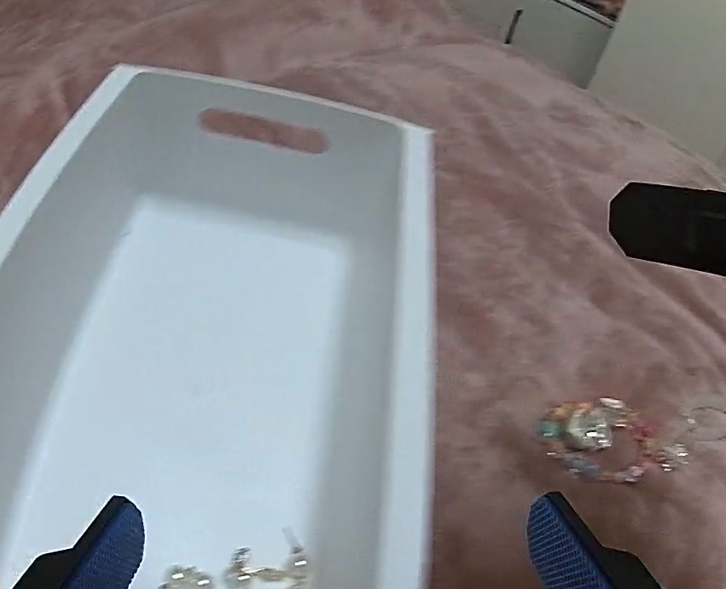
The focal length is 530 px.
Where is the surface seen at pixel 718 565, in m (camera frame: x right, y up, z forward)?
(0.226, -0.158, 0.237)

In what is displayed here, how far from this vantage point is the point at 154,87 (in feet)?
0.872

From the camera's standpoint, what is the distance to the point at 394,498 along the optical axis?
0.506 feet

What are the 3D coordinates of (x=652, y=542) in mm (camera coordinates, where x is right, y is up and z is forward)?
(172, -138, 246)

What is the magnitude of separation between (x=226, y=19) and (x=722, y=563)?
2.120 ft

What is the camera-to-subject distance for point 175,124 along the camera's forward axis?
0.946 ft

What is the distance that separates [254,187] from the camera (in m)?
0.323

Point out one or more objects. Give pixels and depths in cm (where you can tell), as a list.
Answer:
- white rectangular bin (416, 369): 18.6 cm
- clear ring (713, 419)

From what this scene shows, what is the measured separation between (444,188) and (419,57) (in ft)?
0.915

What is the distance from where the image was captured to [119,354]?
25.8 cm

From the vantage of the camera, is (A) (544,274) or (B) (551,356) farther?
(A) (544,274)

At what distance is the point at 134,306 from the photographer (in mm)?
278

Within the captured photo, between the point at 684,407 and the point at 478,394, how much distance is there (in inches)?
6.91

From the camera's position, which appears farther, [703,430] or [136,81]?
[703,430]

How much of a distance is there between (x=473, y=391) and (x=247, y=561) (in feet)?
0.519

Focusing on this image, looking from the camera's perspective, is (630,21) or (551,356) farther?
(630,21)

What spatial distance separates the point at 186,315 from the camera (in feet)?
0.931

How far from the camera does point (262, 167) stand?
0.313 m
